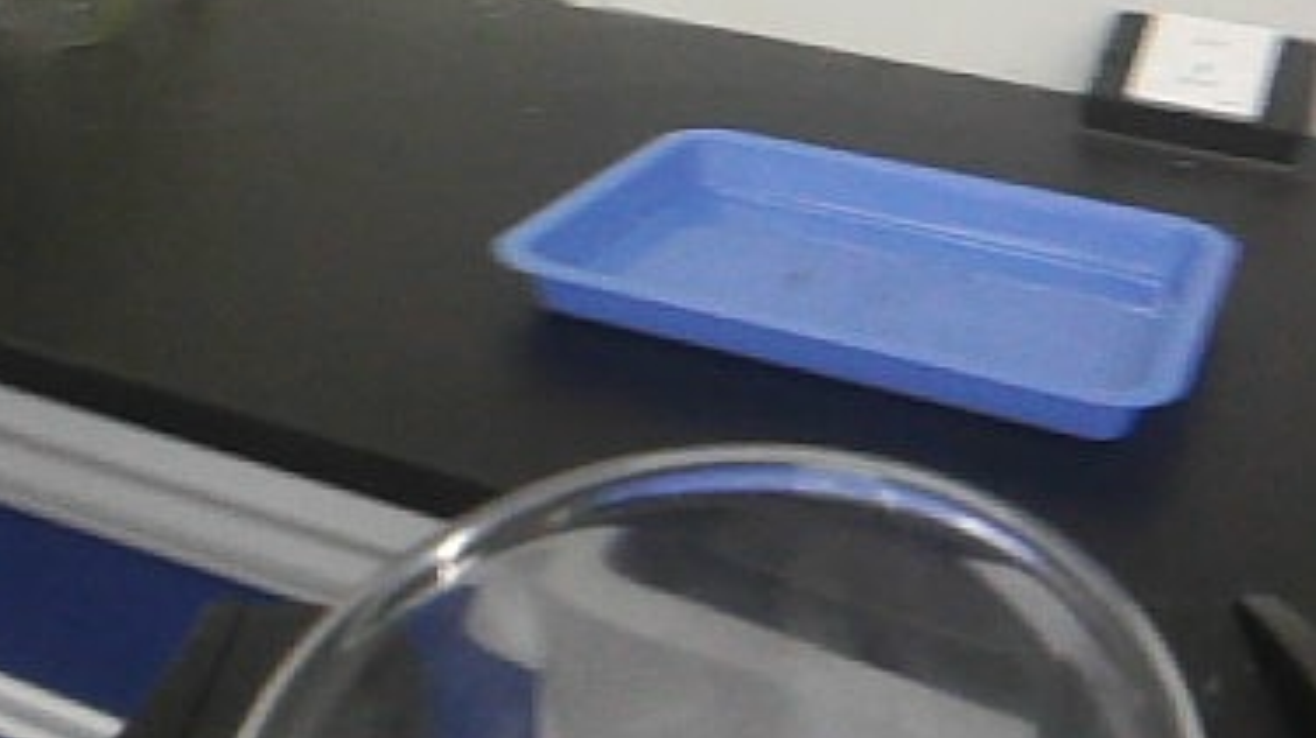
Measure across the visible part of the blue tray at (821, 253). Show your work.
Actual span ≈ 33.5 cm
Endpoints: (568, 193), (1201, 344)
Apparent span = √((1201 - 568)² + (344 - 193)²) = 651 px
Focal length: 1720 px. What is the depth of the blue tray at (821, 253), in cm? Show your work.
Depth = focal length · actual span / apparent span = 1720 · 33.5 / 651 = 88.5 cm
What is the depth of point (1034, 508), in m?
0.70
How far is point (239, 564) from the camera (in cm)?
77.7
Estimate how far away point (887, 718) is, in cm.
12.0
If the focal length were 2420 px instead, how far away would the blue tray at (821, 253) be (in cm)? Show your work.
Depth = focal length · actual span / apparent span = 2420 · 33.5 / 651 = 124.5 cm
